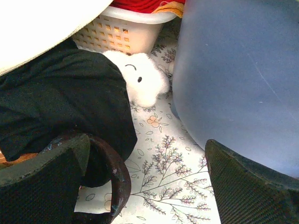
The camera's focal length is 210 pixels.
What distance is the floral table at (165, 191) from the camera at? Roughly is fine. 23 cm
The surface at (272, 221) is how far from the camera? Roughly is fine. 7 cm
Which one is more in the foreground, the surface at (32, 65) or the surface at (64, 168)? the surface at (64, 168)
